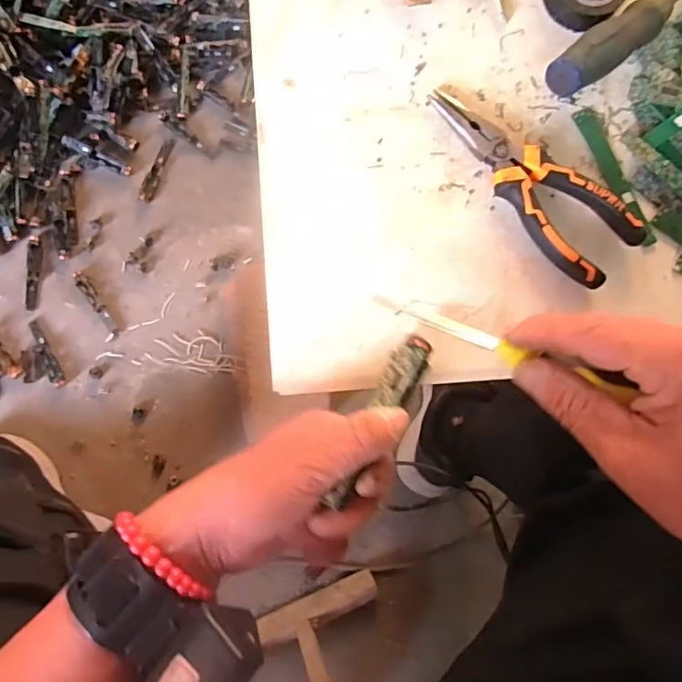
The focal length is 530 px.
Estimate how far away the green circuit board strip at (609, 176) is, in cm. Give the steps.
Edge pixels: (582, 109), (649, 245)
Physical size parallel to the image plane ≈ 10.2 cm
Size in pixels = √((649 - 582)² + (245 - 109)²) = 152 px
Distance = focal length × physical size / size in pixels = 530 × 10.2 / 152 = 35.6 cm
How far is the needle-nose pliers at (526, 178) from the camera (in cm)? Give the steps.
Edge pixels: (440, 113), (602, 271)
Physical size parallel to the image plane ≈ 14.3 cm
Size in pixels = √((602 - 440)² + (271 - 113)²) = 226 px
Distance = focal length × physical size / size in pixels = 530 × 14.3 / 226 = 33.5 cm
